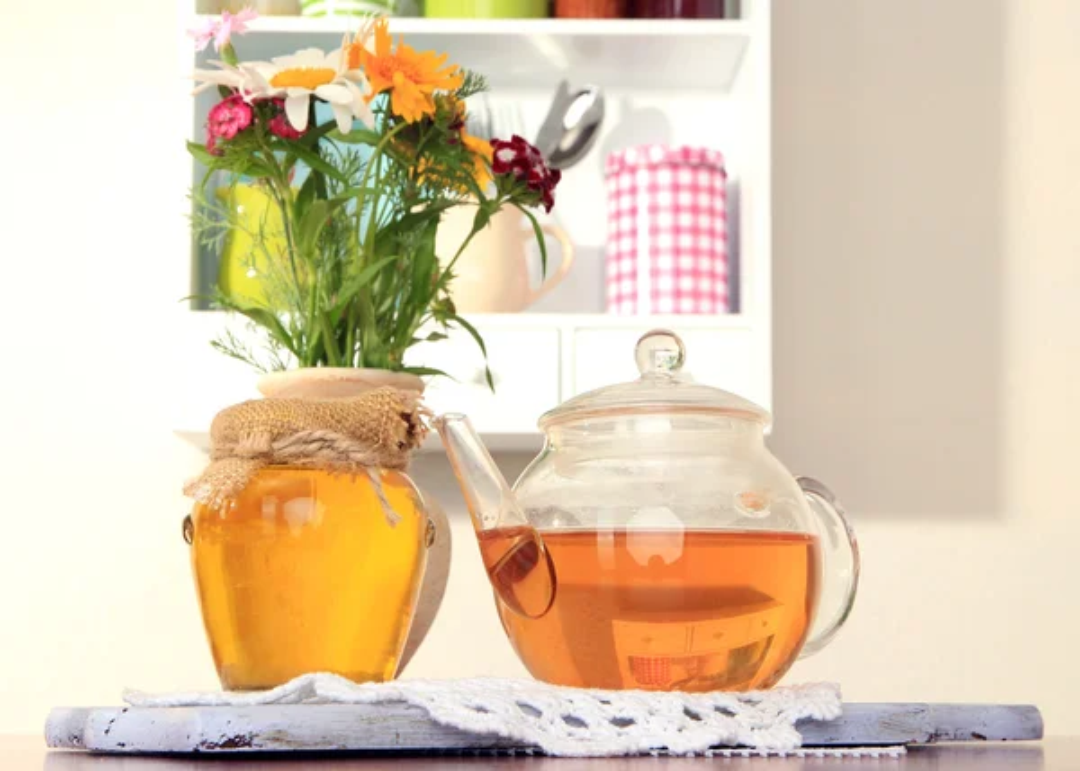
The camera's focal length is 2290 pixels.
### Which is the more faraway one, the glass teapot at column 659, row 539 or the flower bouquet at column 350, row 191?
flower bouquet

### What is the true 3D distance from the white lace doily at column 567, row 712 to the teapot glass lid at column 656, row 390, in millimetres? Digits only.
166

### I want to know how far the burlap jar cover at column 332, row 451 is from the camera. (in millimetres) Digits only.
976

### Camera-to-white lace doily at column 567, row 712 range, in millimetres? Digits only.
826

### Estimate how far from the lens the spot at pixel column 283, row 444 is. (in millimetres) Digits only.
973

